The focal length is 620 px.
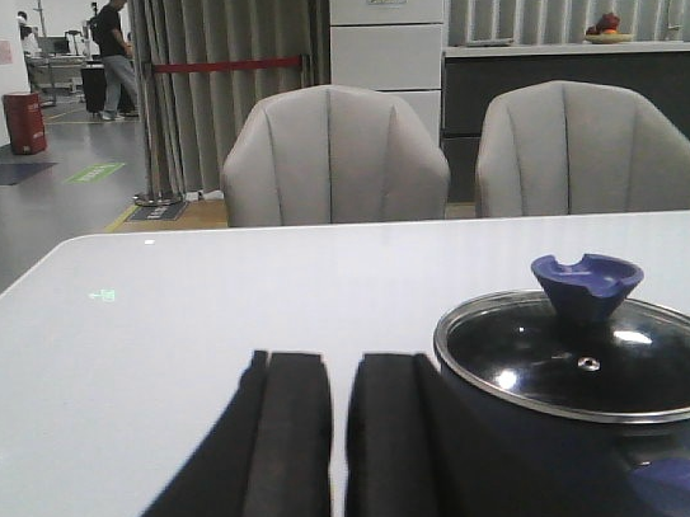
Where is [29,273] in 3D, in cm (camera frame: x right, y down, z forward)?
(-38.1, 1.8, 75.5)

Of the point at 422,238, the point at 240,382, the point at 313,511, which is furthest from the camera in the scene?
the point at 422,238

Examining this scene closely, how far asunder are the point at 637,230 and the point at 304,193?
0.717 m

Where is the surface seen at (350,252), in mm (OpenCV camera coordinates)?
(7, -8, 819)

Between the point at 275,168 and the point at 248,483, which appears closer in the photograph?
the point at 248,483

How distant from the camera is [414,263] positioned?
775 millimetres

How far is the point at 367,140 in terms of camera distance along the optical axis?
1.380 meters

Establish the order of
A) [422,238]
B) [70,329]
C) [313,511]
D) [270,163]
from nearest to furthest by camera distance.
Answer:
[313,511], [70,329], [422,238], [270,163]

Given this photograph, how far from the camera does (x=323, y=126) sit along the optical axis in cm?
139.6

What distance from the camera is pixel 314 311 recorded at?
64.8cm

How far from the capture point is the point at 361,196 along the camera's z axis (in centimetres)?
139.5

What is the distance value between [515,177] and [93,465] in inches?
43.98

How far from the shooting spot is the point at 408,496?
0.283 ft

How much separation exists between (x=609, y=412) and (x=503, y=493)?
0.258m

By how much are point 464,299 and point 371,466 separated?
1.944 feet

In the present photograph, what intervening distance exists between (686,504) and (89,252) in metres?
0.749

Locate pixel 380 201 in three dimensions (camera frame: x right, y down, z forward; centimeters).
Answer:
(7.9, -12.8, 138.5)

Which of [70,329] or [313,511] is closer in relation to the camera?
[313,511]

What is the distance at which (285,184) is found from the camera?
1367 millimetres

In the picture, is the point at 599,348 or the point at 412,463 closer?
the point at 412,463

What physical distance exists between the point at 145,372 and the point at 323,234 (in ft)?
1.324

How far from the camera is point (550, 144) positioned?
4.579ft

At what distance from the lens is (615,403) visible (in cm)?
31.5
